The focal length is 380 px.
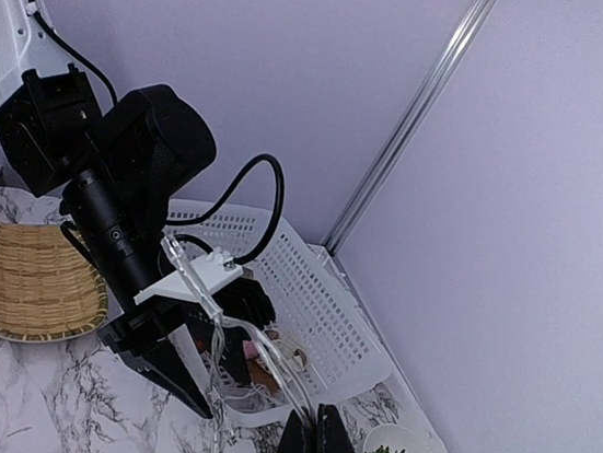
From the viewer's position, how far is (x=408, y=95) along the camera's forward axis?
0.725 meters

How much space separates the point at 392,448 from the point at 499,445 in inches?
7.32

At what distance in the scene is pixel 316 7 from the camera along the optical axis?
56.4 centimetres

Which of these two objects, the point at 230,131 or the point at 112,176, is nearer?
the point at 112,176

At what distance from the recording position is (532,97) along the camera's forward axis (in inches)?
20.56

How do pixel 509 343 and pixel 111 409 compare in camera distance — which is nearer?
pixel 111 409

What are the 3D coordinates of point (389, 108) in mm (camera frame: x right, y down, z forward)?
(178, -241, 733)

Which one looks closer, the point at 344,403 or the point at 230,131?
the point at 344,403

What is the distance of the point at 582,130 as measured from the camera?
0.440 metres

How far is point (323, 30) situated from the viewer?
594 mm

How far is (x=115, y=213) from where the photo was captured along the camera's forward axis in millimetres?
242

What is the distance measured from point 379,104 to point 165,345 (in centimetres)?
63.5

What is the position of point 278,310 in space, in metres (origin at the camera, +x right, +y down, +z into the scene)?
(-0.038, 0.138, 0.612)

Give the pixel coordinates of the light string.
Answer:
(267, 353)

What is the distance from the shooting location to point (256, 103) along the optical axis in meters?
0.643

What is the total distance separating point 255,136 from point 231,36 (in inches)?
7.61

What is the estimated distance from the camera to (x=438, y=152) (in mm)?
685

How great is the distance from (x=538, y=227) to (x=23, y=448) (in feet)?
2.292
